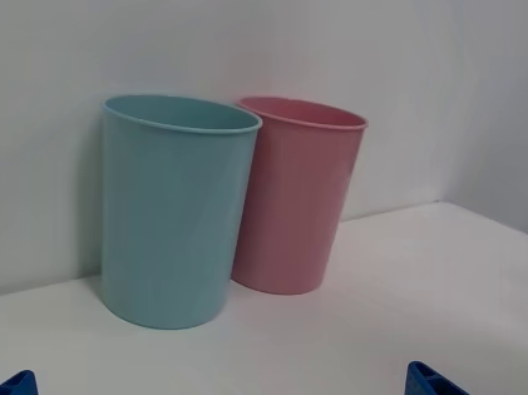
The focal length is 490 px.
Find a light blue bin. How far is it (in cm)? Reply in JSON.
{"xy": [172, 191], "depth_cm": 46.8}
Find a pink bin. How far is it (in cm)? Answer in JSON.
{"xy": [302, 168], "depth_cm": 56.5}
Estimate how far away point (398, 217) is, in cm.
95.8
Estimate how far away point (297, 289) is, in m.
0.640
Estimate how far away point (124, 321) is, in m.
0.543
